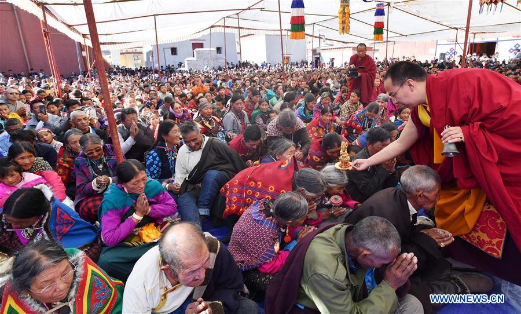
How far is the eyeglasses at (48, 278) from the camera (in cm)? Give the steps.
Edge pixels: (31, 296), (72, 266)
True span ≈ 27.1 cm
Apparent span = sqrt((72 - 31)^2 + (296 - 266)^2) = 51 px
Focal length ≈ 310 px
Depth = focal length * true span / apparent span = 310 * 27.1 / 51 = 164.7 cm
